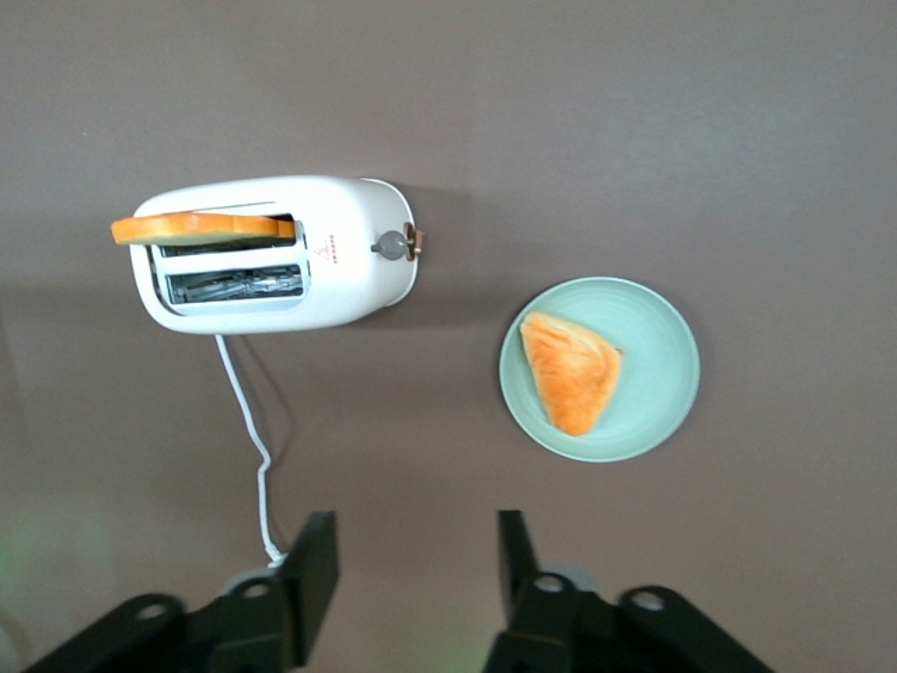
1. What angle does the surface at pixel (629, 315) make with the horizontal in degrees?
3 deg.
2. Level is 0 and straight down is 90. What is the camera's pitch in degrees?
73 deg.
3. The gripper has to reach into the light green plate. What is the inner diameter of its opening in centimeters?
18.3 centimetres.
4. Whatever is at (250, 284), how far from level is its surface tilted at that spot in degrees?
3 deg.
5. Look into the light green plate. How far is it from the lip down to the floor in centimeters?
1.1 centimetres.
